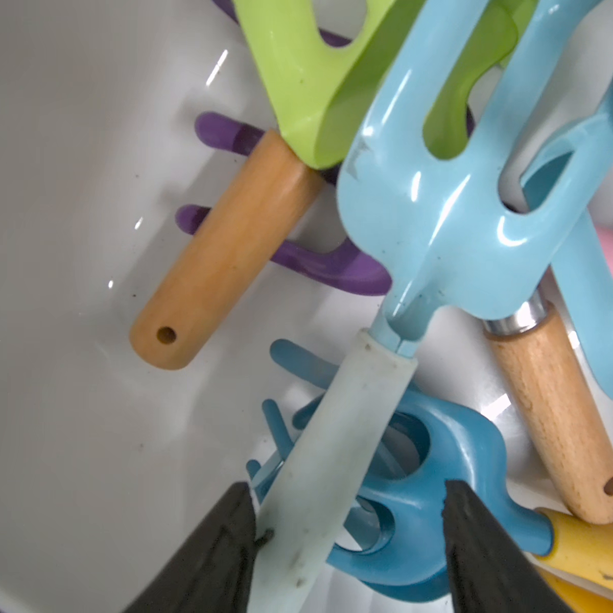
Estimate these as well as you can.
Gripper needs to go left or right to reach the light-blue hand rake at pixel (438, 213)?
right
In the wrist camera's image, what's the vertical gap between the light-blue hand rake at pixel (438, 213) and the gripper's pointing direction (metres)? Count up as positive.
0.068
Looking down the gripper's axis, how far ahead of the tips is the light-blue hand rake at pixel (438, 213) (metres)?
0.027
